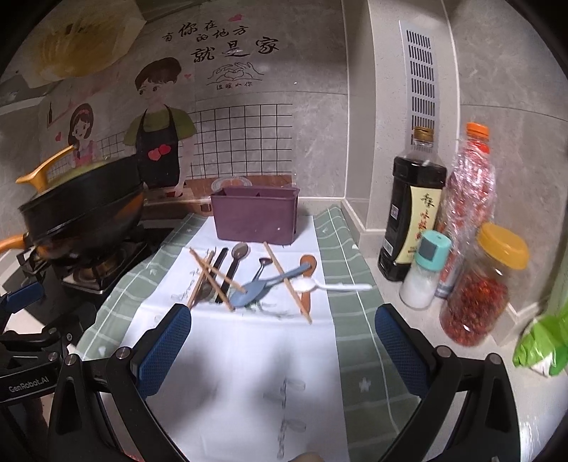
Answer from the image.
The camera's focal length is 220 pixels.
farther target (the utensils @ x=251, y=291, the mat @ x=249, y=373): the utensils
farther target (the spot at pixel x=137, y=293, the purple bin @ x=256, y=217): the purple bin @ x=256, y=217
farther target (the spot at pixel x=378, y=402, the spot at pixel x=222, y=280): the spot at pixel x=222, y=280
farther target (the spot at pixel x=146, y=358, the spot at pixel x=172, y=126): the spot at pixel x=172, y=126
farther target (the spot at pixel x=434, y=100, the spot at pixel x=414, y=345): the spot at pixel x=434, y=100
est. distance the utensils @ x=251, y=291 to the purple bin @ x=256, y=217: 0.184 meters
